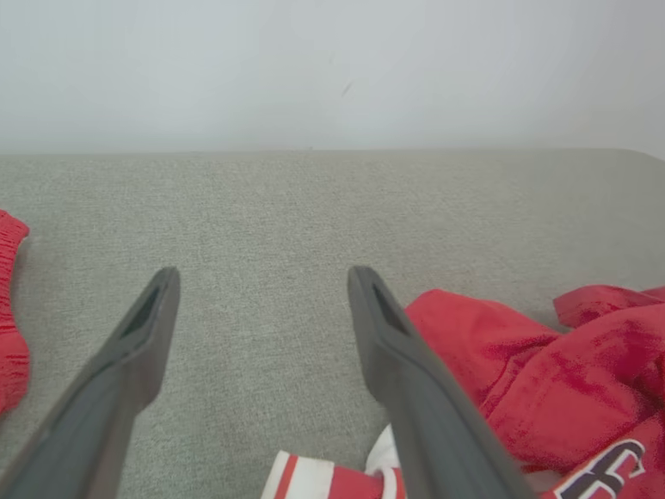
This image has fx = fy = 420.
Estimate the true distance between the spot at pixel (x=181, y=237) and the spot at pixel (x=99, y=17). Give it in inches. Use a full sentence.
The straight-line distance between the spot at pixel (x=181, y=237) and the spot at pixel (x=99, y=17) is 11.0 inches.

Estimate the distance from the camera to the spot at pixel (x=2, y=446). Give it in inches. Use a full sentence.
Looking through the camera, the spot at pixel (x=2, y=446) is about 6.3 inches away.

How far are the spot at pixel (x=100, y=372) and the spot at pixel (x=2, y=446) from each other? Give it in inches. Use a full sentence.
Going straight from the spot at pixel (x=100, y=372) to the spot at pixel (x=2, y=446) covers 6.2 inches.

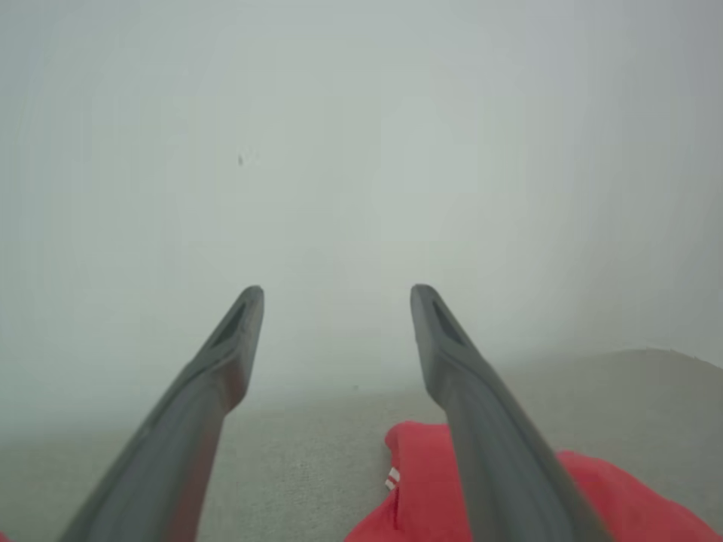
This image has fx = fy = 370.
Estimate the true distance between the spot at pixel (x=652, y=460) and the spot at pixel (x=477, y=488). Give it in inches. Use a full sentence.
The straight-line distance between the spot at pixel (x=652, y=460) and the spot at pixel (x=477, y=488) is 15.2 inches.

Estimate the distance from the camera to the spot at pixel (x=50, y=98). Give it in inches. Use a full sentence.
Looking through the camera, the spot at pixel (x=50, y=98) is about 13.7 inches away.

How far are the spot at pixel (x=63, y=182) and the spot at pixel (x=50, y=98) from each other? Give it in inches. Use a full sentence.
Going straight from the spot at pixel (x=63, y=182) to the spot at pixel (x=50, y=98) covers 3.4 inches.

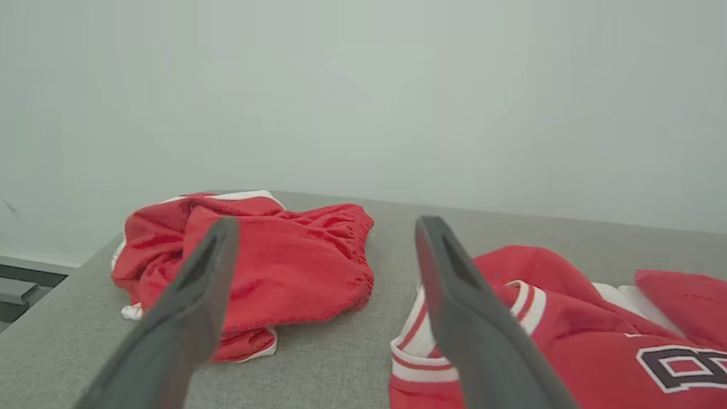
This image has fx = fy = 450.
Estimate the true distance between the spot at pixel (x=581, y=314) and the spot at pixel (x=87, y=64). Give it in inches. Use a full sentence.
The straight-line distance between the spot at pixel (x=581, y=314) and the spot at pixel (x=87, y=64) is 29.8 inches.

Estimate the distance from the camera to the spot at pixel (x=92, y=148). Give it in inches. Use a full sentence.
Looking through the camera, the spot at pixel (x=92, y=148) is about 28.7 inches away.

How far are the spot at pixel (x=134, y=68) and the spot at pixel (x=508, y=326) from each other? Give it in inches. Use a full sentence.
Going straight from the spot at pixel (x=134, y=68) to the spot at pixel (x=508, y=326) covers 29.1 inches.

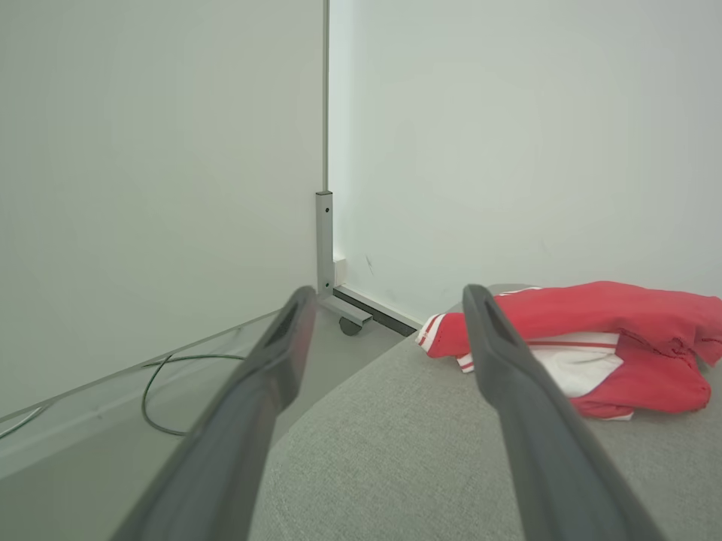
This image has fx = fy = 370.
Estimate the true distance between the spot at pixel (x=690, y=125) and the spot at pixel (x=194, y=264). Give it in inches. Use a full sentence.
The straight-line distance between the spot at pixel (x=690, y=125) and the spot at pixel (x=194, y=264) is 36.8 inches.

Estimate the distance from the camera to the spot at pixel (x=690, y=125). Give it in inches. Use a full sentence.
Looking through the camera, the spot at pixel (x=690, y=125) is about 20.5 inches away.

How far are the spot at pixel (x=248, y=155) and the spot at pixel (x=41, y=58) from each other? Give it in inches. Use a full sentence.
Going straight from the spot at pixel (x=248, y=155) to the spot at pixel (x=41, y=58) covers 14.1 inches.

